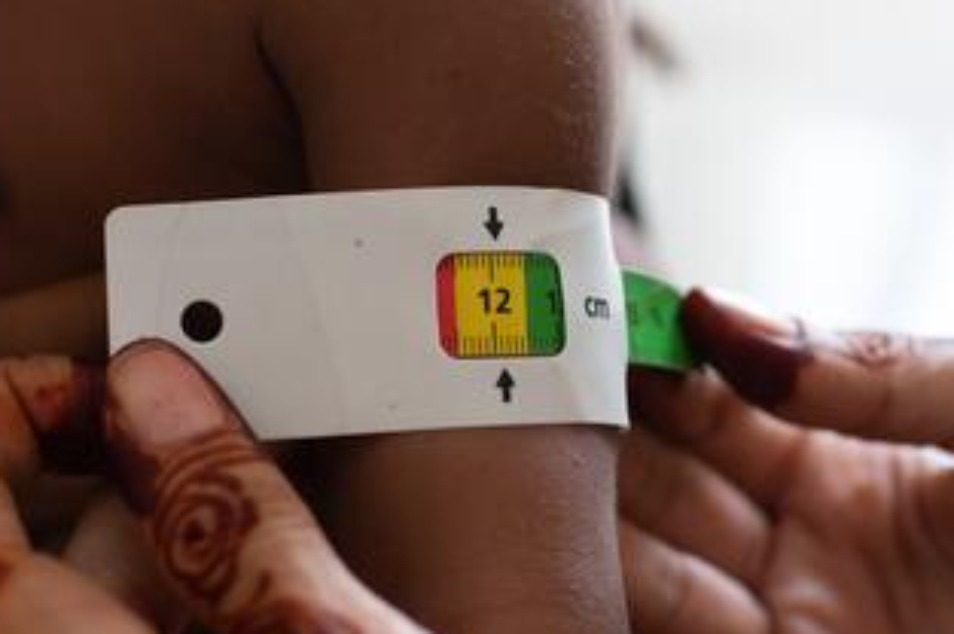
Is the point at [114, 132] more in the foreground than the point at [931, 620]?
Yes
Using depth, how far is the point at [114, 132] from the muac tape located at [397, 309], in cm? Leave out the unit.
6.4
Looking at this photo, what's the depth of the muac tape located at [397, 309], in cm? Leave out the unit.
35.3
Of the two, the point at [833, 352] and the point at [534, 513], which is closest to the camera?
point at [534, 513]
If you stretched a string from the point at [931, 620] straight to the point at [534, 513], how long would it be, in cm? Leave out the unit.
12.5
